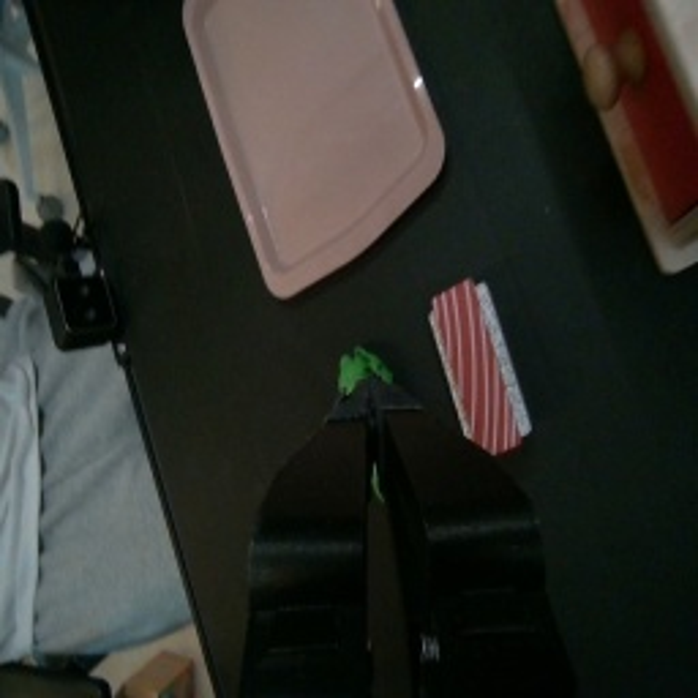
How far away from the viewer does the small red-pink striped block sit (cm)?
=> About 24.4 centimeters
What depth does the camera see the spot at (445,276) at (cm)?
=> About 28.1 centimeters
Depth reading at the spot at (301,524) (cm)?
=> About 7.4 centimeters
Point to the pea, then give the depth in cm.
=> Not visible
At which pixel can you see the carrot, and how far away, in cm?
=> Carrot not found
